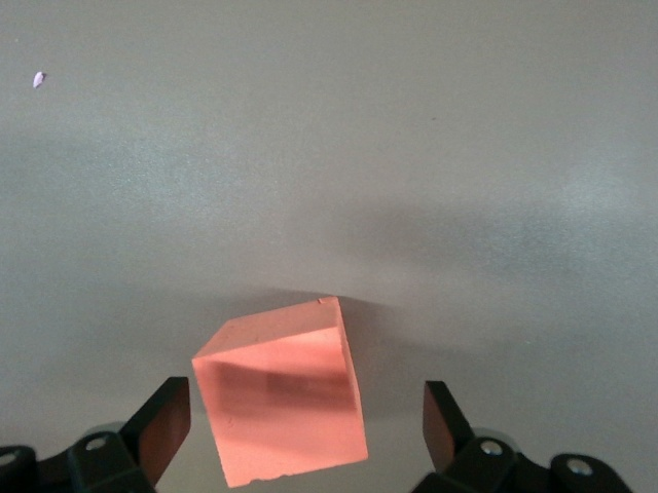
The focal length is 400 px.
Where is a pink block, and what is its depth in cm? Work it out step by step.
Position in the image: (275, 372)
Edges: (206, 410), (355, 376)
Size in pixels = √((355 - 206)² + (410 - 376)²) = 153 px
Actual size ≈ 6.3 cm
Distance = focal length · actual size / size in pixels = 400 · 6.3 / 153 = 16.5 cm
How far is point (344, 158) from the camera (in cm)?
20.9
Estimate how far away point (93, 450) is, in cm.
10.1
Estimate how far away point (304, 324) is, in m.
0.175
